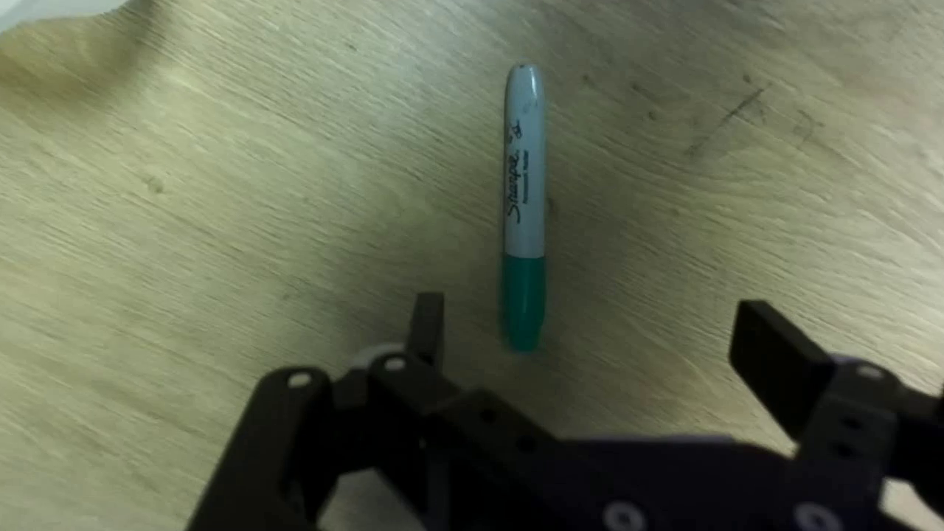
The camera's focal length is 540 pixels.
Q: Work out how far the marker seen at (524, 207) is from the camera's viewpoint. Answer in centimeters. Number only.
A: 25.5
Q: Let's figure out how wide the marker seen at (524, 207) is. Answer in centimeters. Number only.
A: 2.0
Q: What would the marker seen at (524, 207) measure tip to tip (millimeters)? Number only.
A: 140
